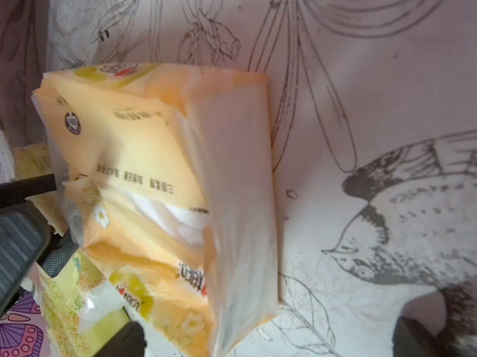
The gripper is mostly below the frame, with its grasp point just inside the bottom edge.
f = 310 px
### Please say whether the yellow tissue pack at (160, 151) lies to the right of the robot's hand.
no

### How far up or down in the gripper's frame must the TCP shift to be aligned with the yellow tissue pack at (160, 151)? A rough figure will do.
up 0.05 meters

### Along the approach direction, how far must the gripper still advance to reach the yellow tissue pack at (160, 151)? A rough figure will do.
approximately 0.03 meters

